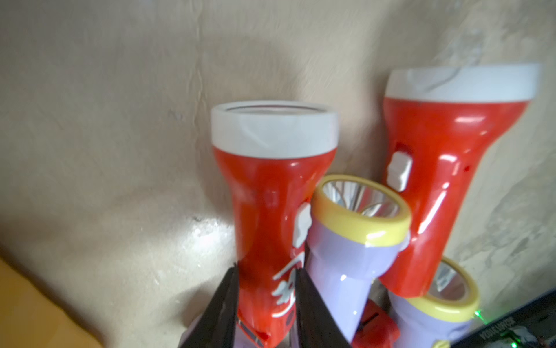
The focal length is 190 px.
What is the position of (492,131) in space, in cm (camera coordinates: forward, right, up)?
(7.9, 9.1, 1.4)

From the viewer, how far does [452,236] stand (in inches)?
5.72

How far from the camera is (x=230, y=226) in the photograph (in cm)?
10.7

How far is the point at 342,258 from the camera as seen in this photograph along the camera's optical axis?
0.086 meters

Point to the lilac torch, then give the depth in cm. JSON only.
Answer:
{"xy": [345, 250], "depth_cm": 8.4}

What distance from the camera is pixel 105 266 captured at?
100mm

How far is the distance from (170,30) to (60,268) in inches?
4.64

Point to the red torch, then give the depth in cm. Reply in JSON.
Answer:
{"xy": [264, 211], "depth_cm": 7.4}

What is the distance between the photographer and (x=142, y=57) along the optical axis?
7.5cm

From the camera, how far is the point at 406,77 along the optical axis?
0.290 feet

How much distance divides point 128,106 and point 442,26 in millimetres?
147

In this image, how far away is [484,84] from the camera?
7.4cm

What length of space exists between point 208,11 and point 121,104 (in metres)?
0.049

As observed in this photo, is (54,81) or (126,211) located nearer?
(54,81)

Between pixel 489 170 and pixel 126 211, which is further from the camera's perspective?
pixel 489 170

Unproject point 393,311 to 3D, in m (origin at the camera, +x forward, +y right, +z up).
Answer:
(0.141, 0.090, -0.096)

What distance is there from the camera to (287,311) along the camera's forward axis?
0.090m

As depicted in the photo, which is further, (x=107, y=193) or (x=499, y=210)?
(x=499, y=210)

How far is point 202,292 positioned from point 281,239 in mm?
74
